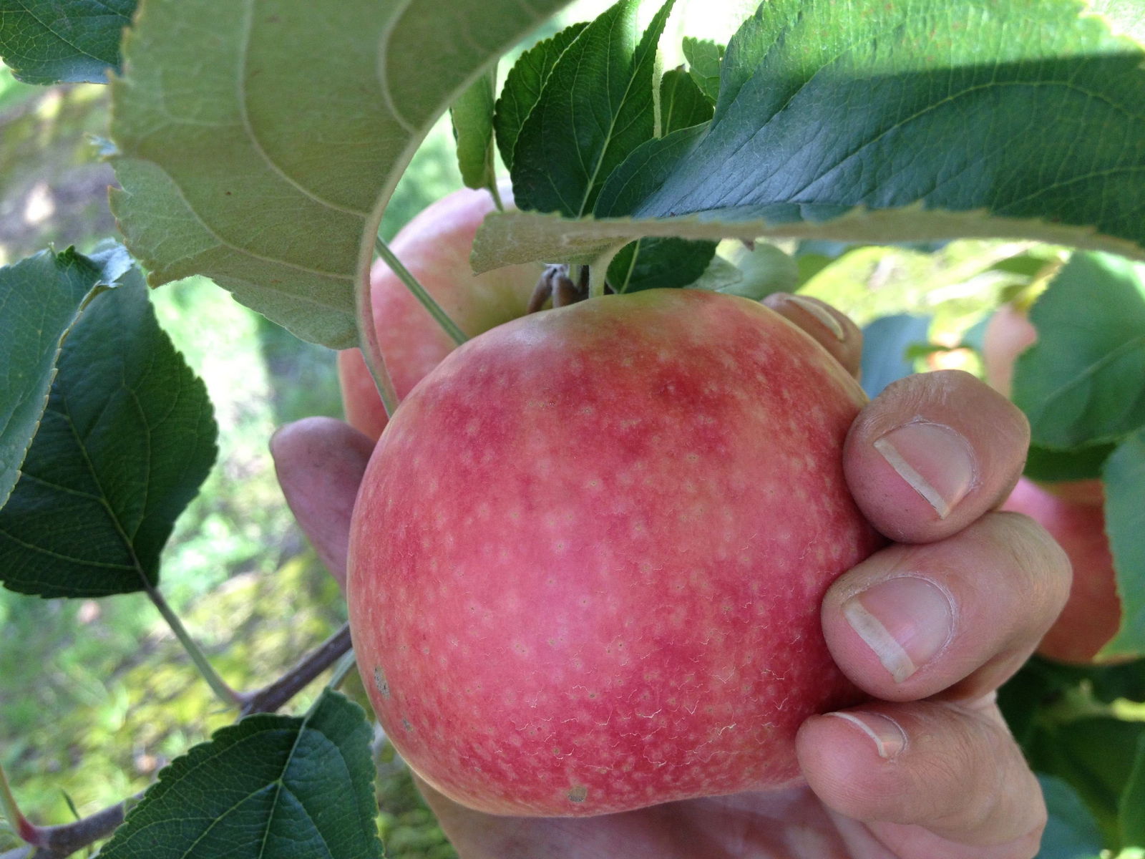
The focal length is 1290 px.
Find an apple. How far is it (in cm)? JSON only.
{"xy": [608, 555], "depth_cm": 16.6}
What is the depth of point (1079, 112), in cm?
15.2
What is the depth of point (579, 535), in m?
0.17
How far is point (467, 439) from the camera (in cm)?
17.6
